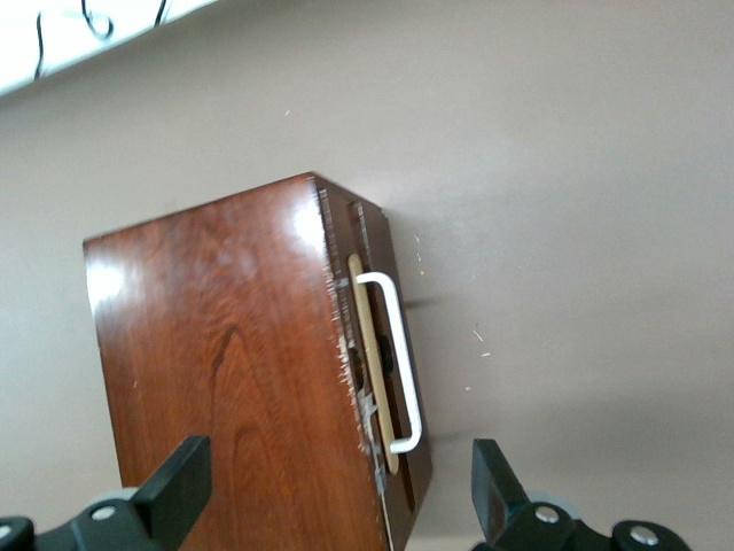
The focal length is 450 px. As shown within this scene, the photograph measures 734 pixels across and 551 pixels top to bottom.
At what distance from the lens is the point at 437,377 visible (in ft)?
1.805

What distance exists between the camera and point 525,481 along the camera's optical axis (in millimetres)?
522

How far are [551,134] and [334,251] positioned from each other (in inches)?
12.19

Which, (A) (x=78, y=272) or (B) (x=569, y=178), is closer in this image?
(B) (x=569, y=178)

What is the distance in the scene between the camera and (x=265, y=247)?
0.380 m

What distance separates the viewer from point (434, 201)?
0.549 meters

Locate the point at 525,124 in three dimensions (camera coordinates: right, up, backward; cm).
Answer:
(18.2, 18.2, -51.7)

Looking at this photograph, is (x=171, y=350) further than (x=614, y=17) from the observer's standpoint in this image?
No

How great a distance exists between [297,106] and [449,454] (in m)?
0.493

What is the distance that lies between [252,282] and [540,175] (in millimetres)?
349

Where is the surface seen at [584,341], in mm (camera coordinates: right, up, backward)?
(243, -69, -503)

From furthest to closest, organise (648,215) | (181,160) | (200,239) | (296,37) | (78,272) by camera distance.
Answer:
(78,272)
(181,160)
(296,37)
(648,215)
(200,239)

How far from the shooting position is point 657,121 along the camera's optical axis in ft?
1.569

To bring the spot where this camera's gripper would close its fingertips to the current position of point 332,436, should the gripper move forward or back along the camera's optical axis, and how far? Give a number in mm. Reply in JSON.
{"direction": "forward", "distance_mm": 201}

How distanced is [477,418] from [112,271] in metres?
0.433

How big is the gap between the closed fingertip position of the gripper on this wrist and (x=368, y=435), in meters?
0.212

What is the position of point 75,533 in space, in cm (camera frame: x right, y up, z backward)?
(-6.7, -5.7, -10.0)

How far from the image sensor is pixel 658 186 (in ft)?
1.570

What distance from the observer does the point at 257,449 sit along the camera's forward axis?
0.386 metres

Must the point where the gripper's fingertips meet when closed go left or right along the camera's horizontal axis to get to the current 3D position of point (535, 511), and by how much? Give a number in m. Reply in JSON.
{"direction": "right", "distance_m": 0.049}

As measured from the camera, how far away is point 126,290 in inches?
16.77

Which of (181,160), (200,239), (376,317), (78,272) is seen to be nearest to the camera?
(200,239)

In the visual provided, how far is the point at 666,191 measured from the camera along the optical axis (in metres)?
0.477

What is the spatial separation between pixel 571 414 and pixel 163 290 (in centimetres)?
45.8

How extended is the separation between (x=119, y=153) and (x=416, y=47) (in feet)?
1.570

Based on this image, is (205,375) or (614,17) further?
(614,17)

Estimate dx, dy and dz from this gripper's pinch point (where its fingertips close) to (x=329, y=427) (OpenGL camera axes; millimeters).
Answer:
(-23, -59, -202)
